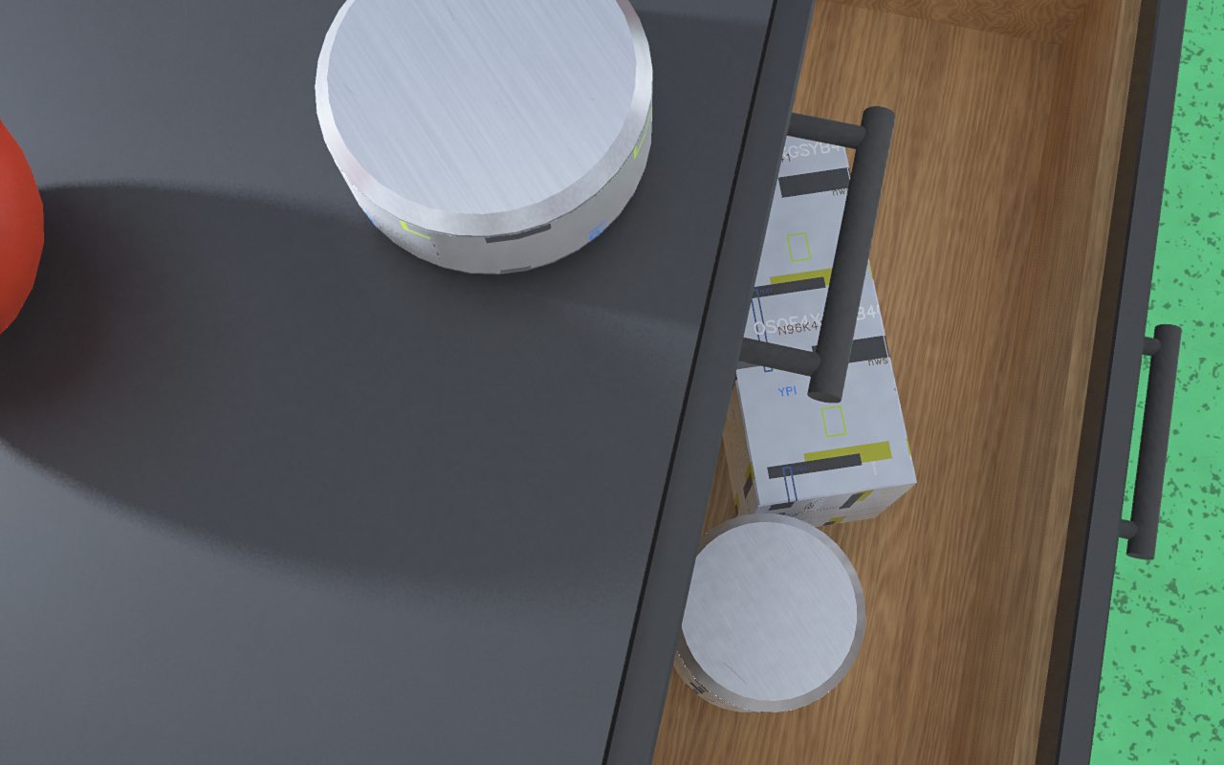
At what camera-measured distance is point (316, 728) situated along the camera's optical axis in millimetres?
298

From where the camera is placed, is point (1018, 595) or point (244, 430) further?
point (1018, 595)

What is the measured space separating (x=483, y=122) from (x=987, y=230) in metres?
0.380

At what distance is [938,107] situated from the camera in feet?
2.067

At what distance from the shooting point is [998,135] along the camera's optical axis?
625 millimetres

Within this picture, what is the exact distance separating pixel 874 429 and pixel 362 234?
24.3 cm

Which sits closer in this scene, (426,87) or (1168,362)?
(426,87)

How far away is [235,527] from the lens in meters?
0.312

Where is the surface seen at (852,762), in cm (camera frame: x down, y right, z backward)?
(17.0, 10.7, -54.8)

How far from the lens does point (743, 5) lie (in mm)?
347

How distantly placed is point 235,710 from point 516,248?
0.436 feet

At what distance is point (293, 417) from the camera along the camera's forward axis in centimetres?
31.9

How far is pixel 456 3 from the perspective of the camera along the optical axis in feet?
1.016

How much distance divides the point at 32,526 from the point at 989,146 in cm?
48.6

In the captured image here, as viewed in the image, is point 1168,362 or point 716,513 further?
point 716,513

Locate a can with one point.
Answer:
[488,123]

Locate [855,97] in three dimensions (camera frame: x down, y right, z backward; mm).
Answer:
(-147, 125, -633)

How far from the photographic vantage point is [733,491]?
57.3cm
